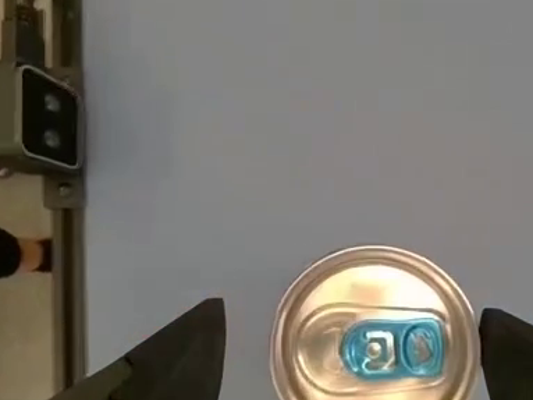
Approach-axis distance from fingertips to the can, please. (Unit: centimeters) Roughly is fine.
Along where the gripper points, the separation between its tips and the can is 1cm.

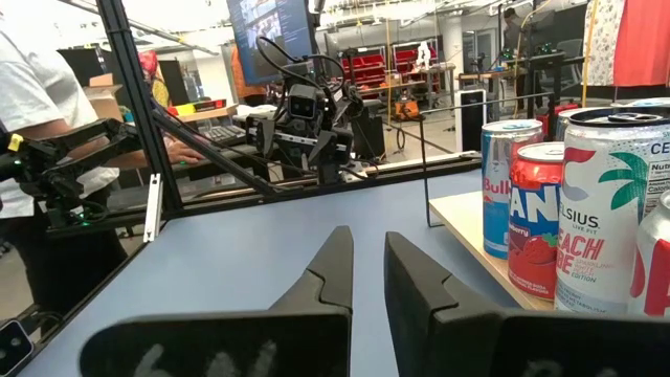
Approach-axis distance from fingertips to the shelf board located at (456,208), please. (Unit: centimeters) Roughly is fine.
Along where the gripper points, the separation between its tips and the shelf board located at (456,208) is 35cm.

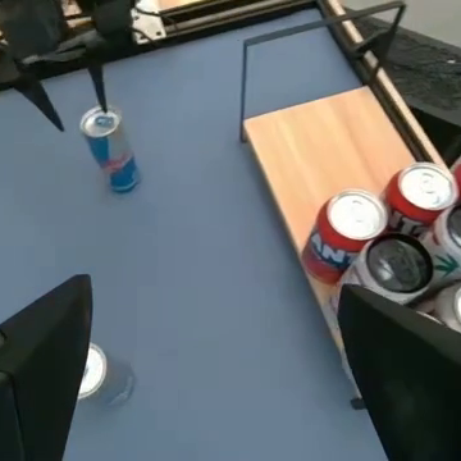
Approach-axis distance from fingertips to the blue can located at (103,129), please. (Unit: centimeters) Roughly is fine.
Along where the gripper points, the separation between its tips and the blue can located at (103,129) is 44cm.

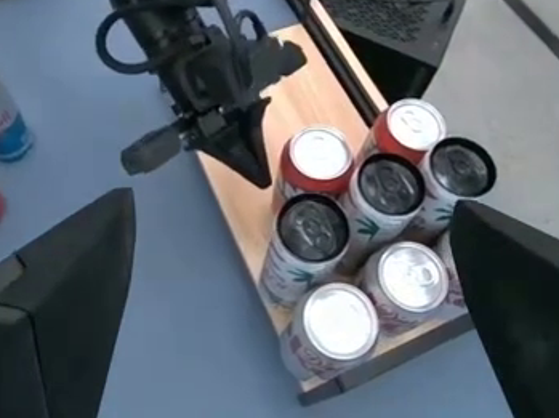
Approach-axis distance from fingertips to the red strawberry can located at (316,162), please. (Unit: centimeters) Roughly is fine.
Along where the gripper points, the separation between its tips and the red strawberry can located at (316,162) is 30cm.

